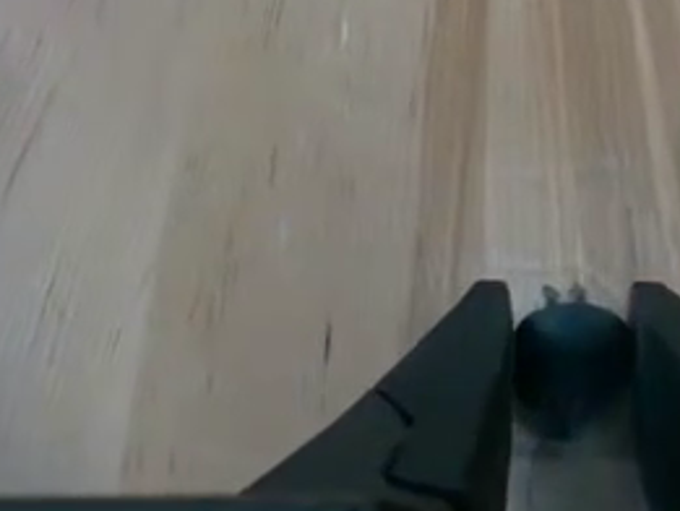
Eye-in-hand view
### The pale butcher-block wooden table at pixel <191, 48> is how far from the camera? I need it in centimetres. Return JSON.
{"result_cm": 12.7}

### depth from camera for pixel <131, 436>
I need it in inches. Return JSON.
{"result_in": 4.3}

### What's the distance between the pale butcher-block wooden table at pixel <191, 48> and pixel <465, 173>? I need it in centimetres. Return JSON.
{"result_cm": 4.4}

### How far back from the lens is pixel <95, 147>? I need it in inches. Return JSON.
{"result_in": 4.9}

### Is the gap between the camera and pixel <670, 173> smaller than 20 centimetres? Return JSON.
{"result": true}

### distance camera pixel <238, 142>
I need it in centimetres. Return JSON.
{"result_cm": 12.1}

